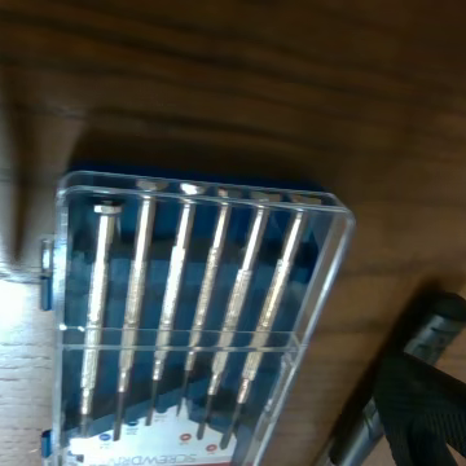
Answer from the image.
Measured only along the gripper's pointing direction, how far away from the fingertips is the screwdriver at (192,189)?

Roughly 23 mm

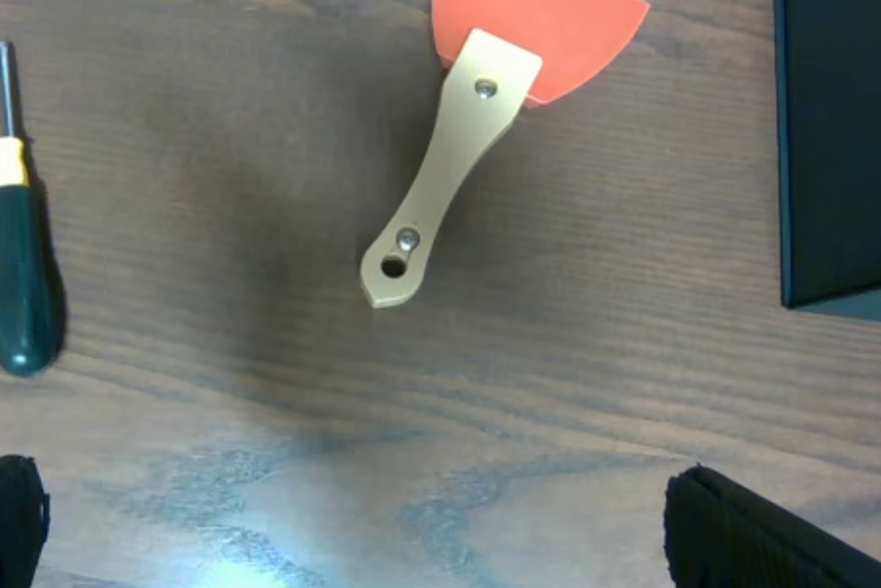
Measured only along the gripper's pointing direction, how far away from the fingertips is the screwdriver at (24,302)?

Roughly 144 mm

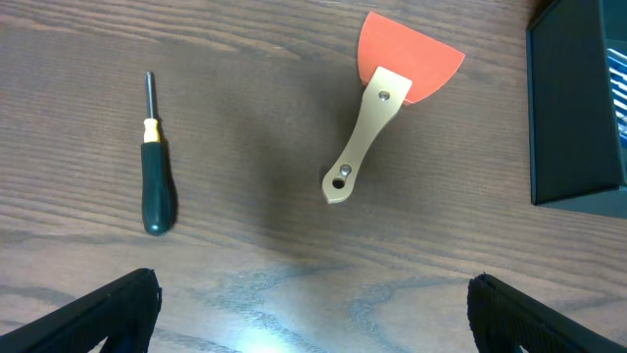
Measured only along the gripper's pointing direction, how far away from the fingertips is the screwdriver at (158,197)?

Roughly 146 mm

